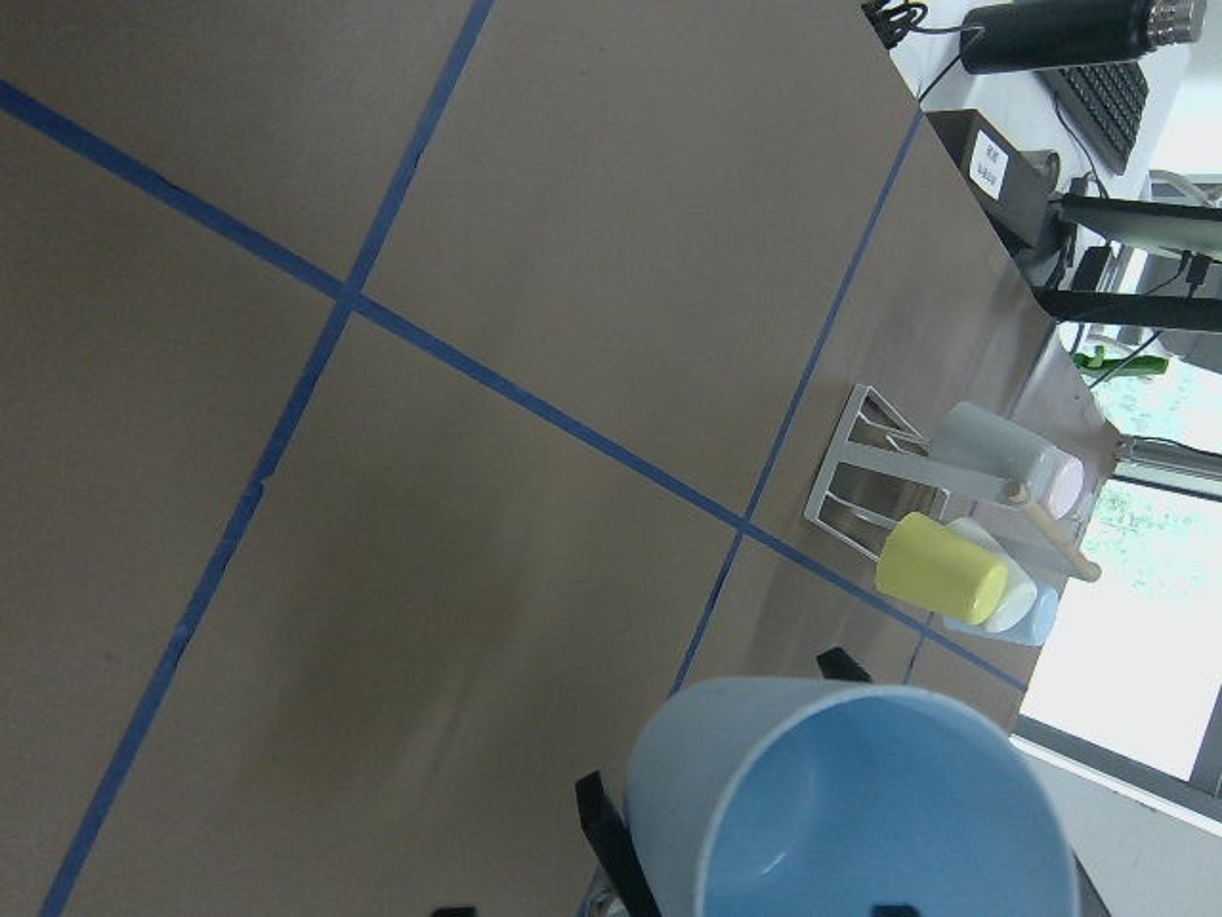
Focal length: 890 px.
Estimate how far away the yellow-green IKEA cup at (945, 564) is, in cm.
72.3
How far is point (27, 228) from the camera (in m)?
0.356
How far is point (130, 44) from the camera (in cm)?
36.7
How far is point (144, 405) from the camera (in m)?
0.400
